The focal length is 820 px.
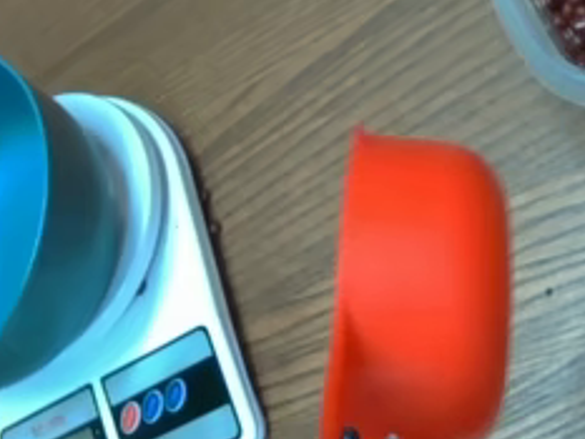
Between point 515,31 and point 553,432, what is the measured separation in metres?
0.154

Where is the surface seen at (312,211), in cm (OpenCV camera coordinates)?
(1.1, -0.4, 39.4)

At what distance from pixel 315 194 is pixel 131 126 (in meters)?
0.101

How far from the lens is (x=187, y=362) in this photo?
38.5cm

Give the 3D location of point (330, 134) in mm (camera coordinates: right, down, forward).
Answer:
(19, -42, 400)

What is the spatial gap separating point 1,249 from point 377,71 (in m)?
0.220

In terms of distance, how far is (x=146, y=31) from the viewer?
48.7cm

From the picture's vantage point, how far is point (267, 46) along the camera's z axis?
1.426ft

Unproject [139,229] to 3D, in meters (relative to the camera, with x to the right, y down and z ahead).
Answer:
(-0.072, 0.005, 0.399)

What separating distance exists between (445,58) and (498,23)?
29mm

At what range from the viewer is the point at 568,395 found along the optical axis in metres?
0.310

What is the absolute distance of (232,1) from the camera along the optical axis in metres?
0.456

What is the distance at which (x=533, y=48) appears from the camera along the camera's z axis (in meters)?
0.275

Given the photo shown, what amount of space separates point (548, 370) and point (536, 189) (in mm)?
75

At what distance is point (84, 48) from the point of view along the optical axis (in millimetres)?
512

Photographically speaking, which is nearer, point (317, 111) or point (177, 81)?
point (317, 111)

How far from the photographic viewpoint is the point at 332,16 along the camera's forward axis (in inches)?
16.41

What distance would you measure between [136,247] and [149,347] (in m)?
0.049

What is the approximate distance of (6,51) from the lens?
553 millimetres
